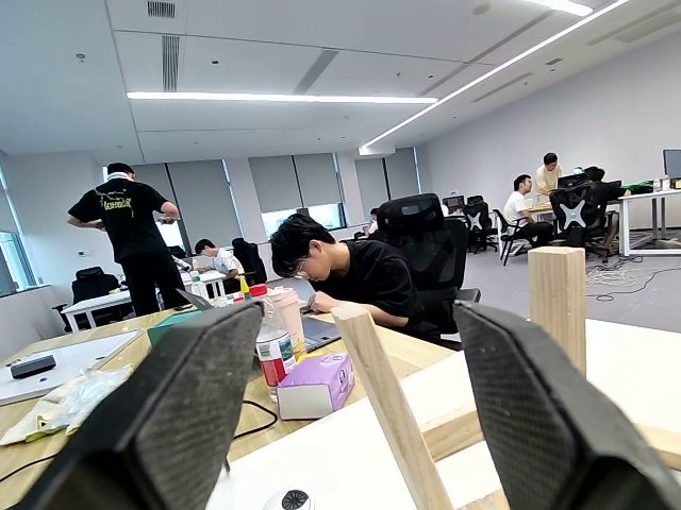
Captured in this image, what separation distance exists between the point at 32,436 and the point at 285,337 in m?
0.436

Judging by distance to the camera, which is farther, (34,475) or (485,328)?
(34,475)

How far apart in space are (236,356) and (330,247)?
1059mm

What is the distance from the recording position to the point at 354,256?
3.823 ft

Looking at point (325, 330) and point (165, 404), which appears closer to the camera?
point (165, 404)

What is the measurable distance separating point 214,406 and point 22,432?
72.4 centimetres

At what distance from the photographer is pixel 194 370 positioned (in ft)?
0.209

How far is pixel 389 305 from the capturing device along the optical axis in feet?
3.565

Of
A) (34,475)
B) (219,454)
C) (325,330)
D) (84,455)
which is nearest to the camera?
(84,455)

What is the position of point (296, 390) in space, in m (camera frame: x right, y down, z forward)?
(-0.078, 0.159, 0.466)

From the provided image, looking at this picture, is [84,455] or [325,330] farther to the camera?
[325,330]

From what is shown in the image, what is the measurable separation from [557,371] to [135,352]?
3.419 ft

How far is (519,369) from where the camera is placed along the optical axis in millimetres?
64

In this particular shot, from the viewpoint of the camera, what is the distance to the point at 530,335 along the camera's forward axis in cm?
6.8

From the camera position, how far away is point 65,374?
0.791m

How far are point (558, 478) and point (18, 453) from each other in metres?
0.740

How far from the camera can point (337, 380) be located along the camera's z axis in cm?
48.8

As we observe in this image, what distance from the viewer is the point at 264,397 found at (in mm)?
552

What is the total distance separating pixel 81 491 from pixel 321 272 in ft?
3.526

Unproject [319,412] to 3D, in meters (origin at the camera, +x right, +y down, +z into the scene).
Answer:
(-0.044, 0.190, 0.463)

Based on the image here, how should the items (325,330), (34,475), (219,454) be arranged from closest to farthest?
(219,454), (34,475), (325,330)

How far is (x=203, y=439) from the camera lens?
66mm

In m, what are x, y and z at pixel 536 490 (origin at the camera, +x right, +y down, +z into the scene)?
(0.035, 0.040, 0.061)
